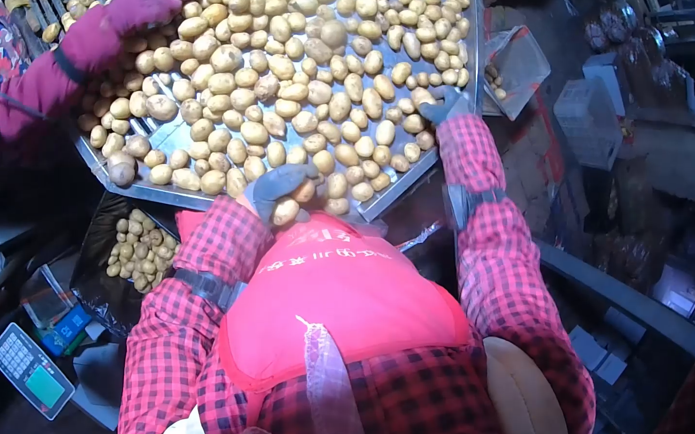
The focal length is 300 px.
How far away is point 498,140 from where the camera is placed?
1481 mm

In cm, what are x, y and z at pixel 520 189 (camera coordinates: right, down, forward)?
(105.9, -14.2, 160.0)

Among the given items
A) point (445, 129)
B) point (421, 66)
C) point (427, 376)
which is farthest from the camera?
point (421, 66)

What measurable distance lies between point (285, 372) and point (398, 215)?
3.758 ft

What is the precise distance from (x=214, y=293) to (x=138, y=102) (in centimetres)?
37.0

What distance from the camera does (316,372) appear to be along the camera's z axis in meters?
0.15

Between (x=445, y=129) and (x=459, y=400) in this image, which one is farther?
(x=445, y=129)

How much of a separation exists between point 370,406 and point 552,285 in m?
2.41

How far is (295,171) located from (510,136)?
1.53 meters

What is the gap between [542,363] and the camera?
7.57 inches

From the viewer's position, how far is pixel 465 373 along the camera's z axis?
0.17m

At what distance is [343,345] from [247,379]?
7.6 centimetres

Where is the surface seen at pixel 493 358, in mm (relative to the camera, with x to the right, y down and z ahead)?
(136, 131, 229)

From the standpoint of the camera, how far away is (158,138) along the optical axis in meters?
0.47

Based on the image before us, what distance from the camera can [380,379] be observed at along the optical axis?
16.3 centimetres

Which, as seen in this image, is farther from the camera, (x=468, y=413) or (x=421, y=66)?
(x=421, y=66)

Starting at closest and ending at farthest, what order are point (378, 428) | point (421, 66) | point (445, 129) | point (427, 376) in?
point (378, 428)
point (427, 376)
point (445, 129)
point (421, 66)

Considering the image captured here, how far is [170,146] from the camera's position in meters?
0.49

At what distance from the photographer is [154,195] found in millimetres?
461

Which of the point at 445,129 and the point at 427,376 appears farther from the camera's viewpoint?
the point at 445,129

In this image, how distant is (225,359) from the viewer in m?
0.22

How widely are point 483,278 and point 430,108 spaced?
1.025 ft

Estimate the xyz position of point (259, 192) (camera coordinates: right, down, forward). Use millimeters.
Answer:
(-126, -35, 416)
